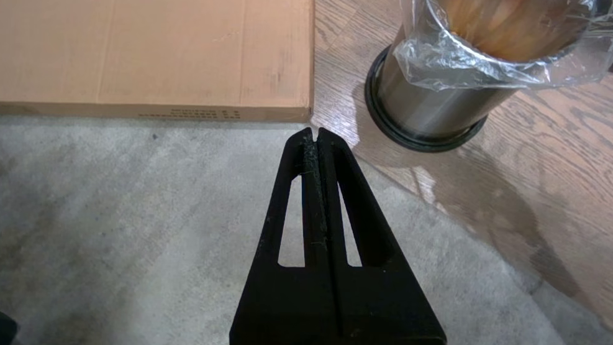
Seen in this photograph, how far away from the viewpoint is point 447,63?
1.564ft

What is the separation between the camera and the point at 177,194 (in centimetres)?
72.8

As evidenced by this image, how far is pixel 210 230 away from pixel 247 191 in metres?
0.10

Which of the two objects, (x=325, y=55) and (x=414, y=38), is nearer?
(x=414, y=38)

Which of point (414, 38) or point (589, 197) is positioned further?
point (589, 197)

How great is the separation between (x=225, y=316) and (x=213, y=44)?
479 mm

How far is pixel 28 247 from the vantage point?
2.302ft

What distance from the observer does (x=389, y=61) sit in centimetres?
66.3

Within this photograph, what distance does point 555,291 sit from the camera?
2.356 ft

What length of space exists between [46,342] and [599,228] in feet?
3.23

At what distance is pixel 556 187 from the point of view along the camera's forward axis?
76.0 centimetres

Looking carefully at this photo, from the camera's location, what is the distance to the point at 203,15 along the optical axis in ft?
2.40

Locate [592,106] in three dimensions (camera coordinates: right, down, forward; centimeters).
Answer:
(53.9, -12.5, 79.6)

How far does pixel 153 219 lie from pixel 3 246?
0.28m

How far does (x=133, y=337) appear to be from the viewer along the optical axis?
0.68 meters

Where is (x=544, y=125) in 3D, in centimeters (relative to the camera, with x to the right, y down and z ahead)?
(44.4, -8.8, 78.6)

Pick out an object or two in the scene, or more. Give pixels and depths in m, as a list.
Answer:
- cardboard box (118, 21): 0.716 m
- carpet (69, 214): 0.715 m
